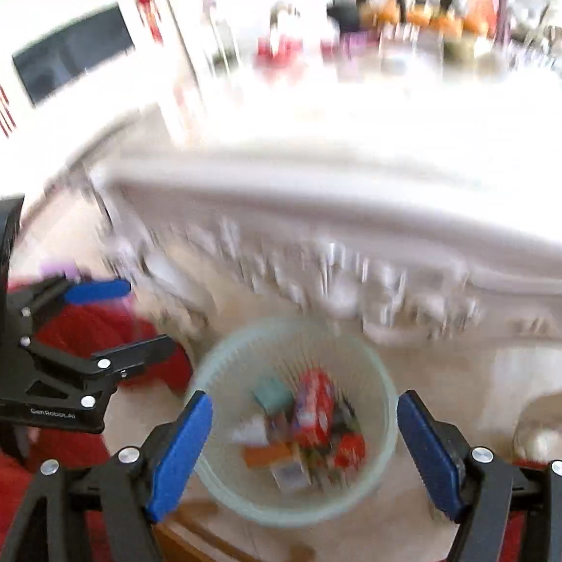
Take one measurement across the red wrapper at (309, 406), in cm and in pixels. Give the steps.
Real size ≈ 5.7 cm
Edge pixels: (295, 405), (333, 410)
Size in pixels = sqrt((333 - 295)^2 + (410 - 405)^2) = 38 px
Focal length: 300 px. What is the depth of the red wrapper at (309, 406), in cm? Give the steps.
Distance = focal length * real size / size in pixels = 300 * 5.7 / 38 = 45.0 cm
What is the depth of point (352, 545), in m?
0.399
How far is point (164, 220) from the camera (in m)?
0.325
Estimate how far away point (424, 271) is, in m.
0.195
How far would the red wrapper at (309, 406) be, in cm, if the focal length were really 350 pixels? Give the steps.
Distance = focal length * real size / size in pixels = 350 * 5.7 / 38 = 52.5 cm
